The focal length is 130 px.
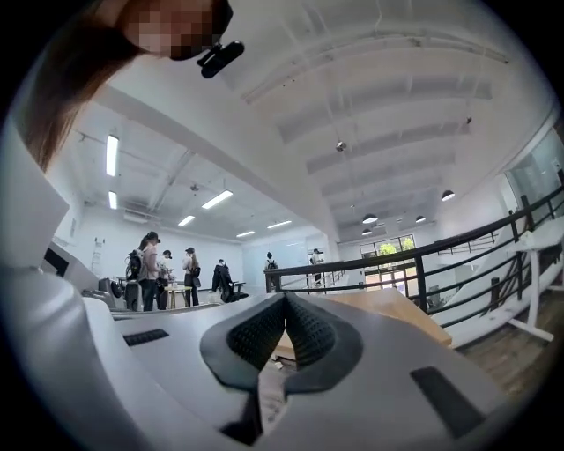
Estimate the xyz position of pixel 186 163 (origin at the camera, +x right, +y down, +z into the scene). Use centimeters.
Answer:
(-234.3, -148.9, 257.6)

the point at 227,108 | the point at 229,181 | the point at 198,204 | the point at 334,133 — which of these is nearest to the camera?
the point at 227,108

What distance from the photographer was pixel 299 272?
4.510 feet

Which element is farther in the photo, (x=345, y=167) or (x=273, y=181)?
(x=345, y=167)

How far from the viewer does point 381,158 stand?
3.407 metres

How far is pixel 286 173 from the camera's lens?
2.574 metres

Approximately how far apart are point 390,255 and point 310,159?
3.392m

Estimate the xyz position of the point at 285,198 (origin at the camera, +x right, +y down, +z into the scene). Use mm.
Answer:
(-1, -490, 2353)

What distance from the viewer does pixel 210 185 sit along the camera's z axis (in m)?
3.752

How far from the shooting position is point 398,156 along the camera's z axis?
3.229 metres

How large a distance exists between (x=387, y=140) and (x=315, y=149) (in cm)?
210.3

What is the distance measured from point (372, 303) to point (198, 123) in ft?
6.579

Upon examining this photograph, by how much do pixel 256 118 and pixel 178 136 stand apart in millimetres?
1512

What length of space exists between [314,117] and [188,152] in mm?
2810

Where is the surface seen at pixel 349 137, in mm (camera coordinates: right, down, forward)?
(1622, -2232, 2827)

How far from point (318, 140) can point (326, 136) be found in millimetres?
212

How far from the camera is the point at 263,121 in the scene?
2.051 m

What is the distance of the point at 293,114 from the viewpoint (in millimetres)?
2233

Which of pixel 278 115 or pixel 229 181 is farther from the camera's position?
pixel 229 181

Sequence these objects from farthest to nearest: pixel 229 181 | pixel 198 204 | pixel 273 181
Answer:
1. pixel 198 204
2. pixel 229 181
3. pixel 273 181

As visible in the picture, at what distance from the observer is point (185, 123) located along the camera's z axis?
33.05 inches

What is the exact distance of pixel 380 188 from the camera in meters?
4.665
